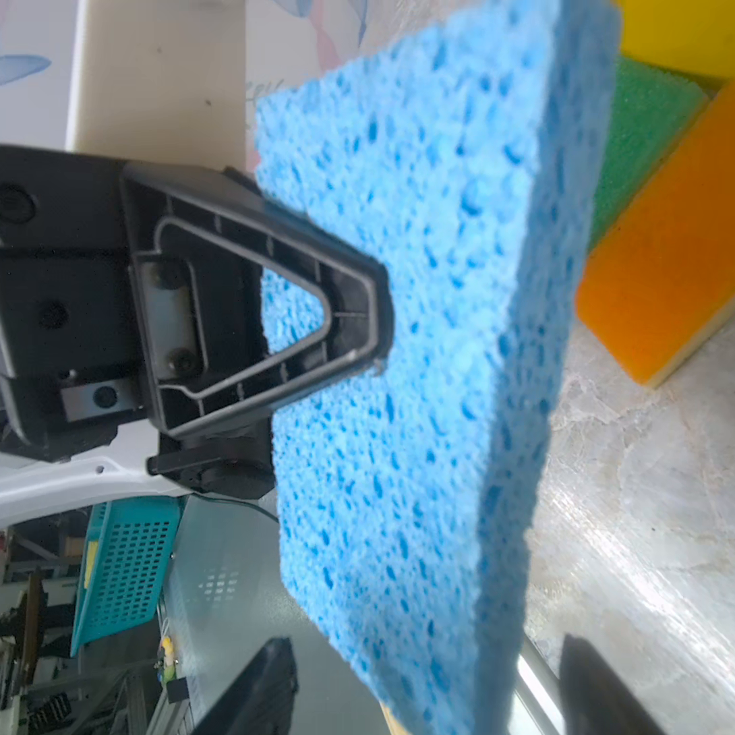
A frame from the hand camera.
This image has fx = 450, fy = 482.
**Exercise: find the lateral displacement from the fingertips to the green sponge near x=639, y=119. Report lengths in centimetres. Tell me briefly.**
For the green sponge near x=639, y=119: 11.2cm to the right.

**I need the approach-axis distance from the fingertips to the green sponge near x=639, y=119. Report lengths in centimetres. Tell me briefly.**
Close to 20.3cm.

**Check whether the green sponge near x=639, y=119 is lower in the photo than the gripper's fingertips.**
No.

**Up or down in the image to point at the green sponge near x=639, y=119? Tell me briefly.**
Move up in the image.

